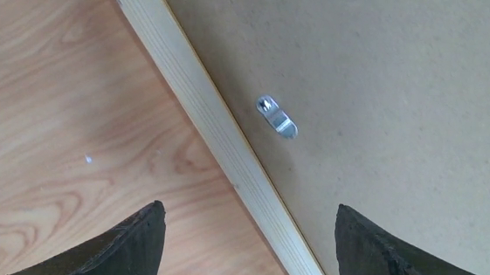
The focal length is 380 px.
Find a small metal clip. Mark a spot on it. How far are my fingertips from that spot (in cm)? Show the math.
Where the fingertips would meet: pixel (248, 212), depth ≈ 14.9 cm
Small metal clip: pixel (282, 124), depth ≈ 17.0 cm
Ahead = object depth - fingertip depth = 17.0 - 14.9 = 2.1 cm
Right of the fingertips ≈ 1.5 cm
Down from the fingertips ≈ -3.7 cm
Total distance = √(ahead² + right² + down²) = √(2.1² + 1.5² + (-3.7)²) = 4.5 cm
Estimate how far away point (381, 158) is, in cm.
18.6
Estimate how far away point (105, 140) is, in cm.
16.9
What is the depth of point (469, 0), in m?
0.15
